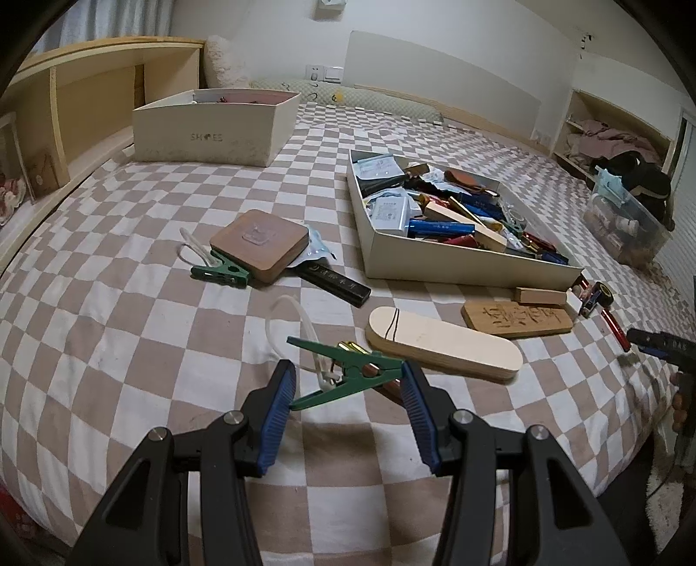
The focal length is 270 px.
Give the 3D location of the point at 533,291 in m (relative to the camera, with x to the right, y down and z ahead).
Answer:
(0.208, -0.008, 0.241)

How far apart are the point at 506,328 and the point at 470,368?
69 millimetres

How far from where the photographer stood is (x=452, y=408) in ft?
0.270

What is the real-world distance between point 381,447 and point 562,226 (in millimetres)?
672

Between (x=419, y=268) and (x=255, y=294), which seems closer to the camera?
(x=255, y=294)

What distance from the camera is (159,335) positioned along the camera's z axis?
15.2cm

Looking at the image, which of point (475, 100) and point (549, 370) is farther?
point (475, 100)

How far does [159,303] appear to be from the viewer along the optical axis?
0.557ft

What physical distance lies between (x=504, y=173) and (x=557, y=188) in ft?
1.201

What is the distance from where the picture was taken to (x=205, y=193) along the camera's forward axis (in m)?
0.307

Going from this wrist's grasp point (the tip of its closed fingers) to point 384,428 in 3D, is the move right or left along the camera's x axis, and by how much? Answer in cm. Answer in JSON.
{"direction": "right", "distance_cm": 2.3}

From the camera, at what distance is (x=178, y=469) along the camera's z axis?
0.061 m

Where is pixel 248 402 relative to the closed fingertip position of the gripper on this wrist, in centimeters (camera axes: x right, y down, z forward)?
(-3.5, 0.3, -4.4)

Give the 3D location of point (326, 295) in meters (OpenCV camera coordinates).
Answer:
(-0.015, -0.002, 0.217)

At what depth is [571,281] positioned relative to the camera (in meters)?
0.272

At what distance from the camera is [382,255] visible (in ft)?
0.755

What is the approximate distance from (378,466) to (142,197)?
1.325ft

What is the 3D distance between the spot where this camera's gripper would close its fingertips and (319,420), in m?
0.037

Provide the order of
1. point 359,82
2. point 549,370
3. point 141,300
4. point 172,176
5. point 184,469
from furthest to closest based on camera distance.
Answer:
point 359,82
point 172,176
point 549,370
point 141,300
point 184,469

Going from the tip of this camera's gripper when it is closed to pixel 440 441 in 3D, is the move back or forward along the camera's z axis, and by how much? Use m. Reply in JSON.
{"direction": "back", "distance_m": 0.060}

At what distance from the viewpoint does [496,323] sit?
219mm

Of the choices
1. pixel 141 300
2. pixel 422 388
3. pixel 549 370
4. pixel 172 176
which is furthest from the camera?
pixel 172 176

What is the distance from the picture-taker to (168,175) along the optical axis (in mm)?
331

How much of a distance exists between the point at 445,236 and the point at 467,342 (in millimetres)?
115

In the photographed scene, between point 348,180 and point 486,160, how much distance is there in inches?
24.89

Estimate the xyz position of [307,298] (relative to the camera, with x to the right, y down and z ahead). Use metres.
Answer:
(-0.030, 0.000, 0.211)

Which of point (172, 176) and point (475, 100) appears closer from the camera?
point (172, 176)
